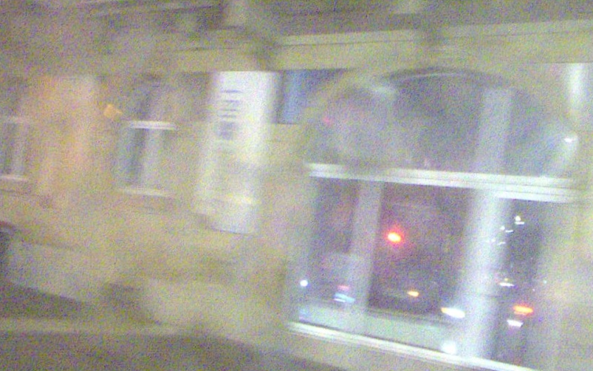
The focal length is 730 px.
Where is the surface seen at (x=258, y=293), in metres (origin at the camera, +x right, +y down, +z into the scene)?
(-0.52, 1.42, 10.03)

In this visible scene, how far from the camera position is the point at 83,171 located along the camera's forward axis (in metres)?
12.7

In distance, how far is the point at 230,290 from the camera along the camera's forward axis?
10.3 m

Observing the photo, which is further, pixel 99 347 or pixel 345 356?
pixel 345 356

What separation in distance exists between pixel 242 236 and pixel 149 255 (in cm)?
191

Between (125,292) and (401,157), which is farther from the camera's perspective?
(125,292)

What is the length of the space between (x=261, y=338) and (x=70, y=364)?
10.4 feet

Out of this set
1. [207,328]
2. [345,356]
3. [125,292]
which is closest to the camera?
[345,356]

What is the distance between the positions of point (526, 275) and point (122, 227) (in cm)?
719

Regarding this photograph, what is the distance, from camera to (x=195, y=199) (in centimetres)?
1101

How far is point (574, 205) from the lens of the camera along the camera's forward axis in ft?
24.6

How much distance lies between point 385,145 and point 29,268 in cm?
729

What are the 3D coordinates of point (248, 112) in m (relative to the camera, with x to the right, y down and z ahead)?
(-0.65, -0.96, 10.59)

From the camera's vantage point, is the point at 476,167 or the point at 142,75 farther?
the point at 142,75

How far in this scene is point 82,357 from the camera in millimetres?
7619

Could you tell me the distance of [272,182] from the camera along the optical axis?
10172mm

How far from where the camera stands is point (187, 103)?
1140cm

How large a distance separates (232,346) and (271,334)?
575 mm

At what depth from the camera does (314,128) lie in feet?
32.5

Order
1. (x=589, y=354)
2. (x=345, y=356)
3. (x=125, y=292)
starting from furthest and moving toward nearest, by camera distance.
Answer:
(x=125, y=292)
(x=345, y=356)
(x=589, y=354)

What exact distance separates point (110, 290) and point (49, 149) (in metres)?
2.90

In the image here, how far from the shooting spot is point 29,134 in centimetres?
1437

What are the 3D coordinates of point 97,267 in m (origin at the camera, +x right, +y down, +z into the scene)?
(-3.19, 1.30, 12.19)
